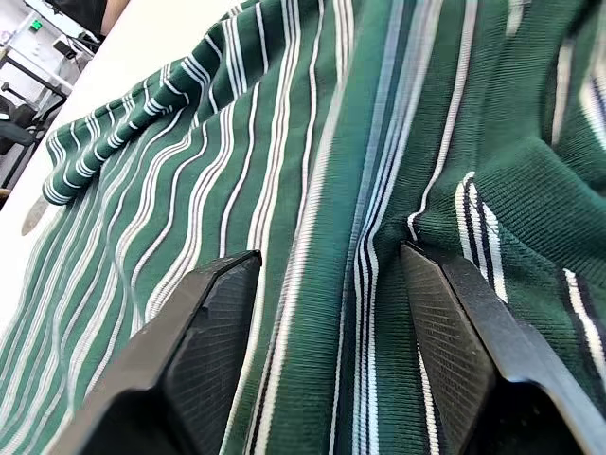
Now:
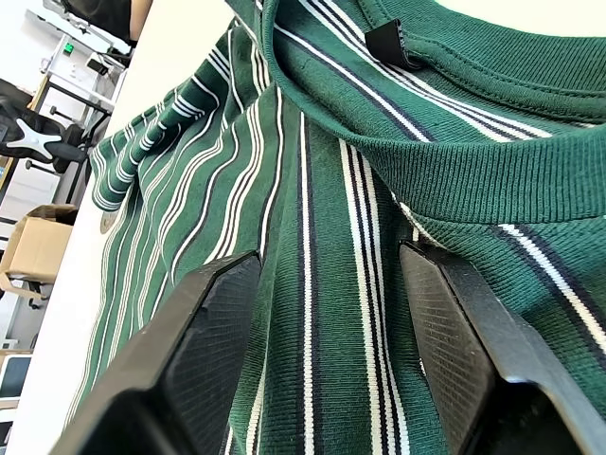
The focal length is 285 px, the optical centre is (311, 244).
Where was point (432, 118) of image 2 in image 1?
moved
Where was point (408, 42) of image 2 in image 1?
moved
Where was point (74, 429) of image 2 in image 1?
on the gripper
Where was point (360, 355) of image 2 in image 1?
moved
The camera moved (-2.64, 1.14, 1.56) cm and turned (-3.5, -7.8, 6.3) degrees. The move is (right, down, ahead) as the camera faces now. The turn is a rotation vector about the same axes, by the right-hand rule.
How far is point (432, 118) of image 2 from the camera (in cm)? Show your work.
In image 1: it moved, so can't triangulate
Depth by eye ≈ 9.8 cm
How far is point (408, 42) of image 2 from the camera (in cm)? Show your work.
In image 1: it moved, so can't triangulate
Depth by eye ≈ 11.8 cm
